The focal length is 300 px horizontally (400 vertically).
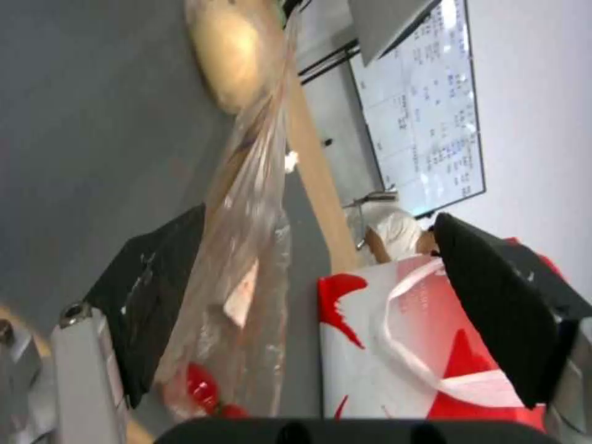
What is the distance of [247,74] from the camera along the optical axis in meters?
0.299

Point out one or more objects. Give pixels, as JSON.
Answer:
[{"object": "knotted bag", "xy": [246, 248]}]

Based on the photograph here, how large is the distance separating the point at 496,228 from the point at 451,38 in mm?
1543

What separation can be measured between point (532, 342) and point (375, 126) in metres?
3.017

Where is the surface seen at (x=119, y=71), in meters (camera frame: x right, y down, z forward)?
(-0.116, -0.076, 0.197)

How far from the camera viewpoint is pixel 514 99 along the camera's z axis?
254.6 centimetres

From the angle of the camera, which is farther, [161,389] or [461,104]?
[461,104]

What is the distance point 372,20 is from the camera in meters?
1.557

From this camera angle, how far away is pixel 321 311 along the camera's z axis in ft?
1.507

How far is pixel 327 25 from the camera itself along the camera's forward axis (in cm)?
265.1

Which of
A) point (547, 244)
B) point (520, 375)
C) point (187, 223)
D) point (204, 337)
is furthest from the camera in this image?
point (547, 244)

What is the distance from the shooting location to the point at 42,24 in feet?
0.510

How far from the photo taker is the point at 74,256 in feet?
0.479

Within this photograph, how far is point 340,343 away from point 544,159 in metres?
3.244

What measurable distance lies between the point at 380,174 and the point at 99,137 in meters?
3.229

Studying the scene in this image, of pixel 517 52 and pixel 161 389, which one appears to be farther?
pixel 517 52

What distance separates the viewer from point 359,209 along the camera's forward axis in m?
2.313

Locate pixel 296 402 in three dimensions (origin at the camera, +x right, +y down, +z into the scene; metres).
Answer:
(0.002, 0.150, 0.331)
